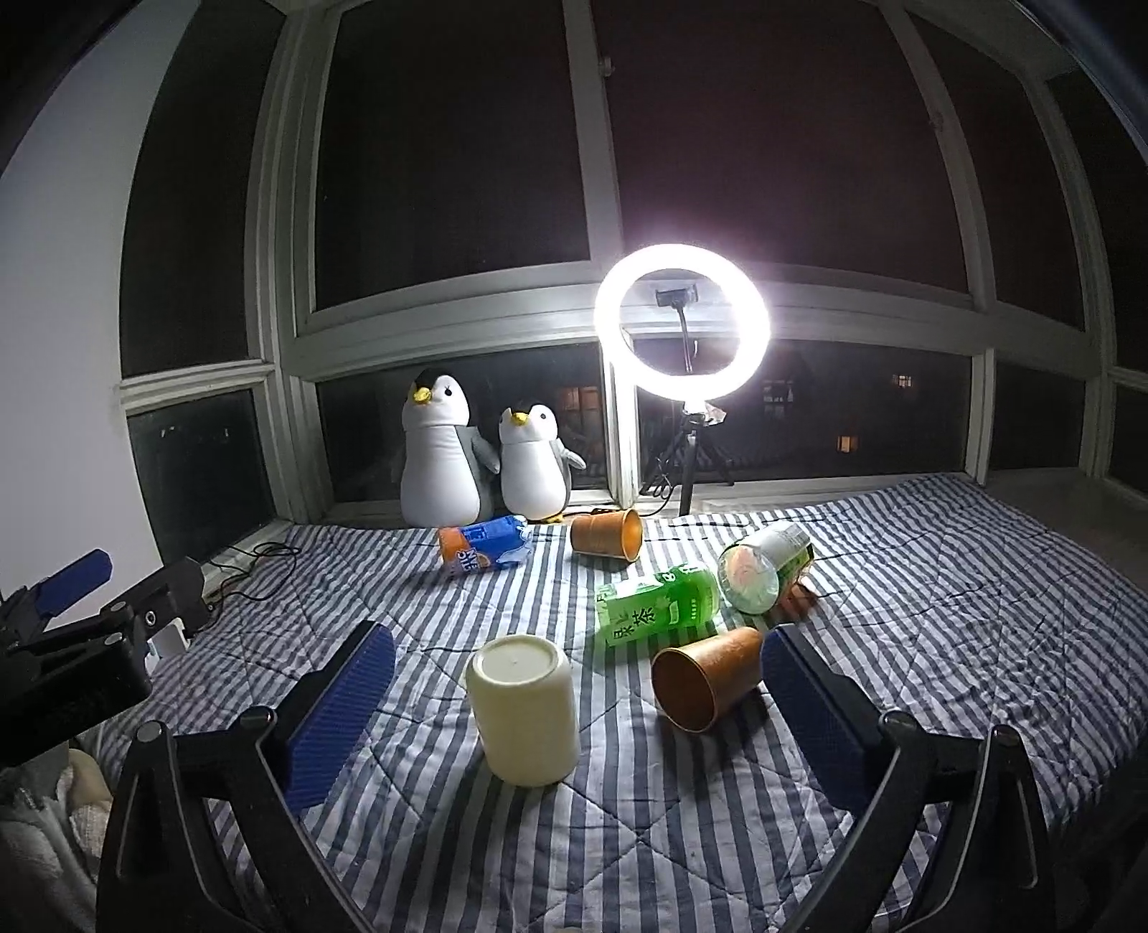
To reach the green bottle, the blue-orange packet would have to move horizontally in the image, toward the right.
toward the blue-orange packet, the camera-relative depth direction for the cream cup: farther
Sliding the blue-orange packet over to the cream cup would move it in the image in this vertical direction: down.
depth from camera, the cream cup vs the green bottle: closer
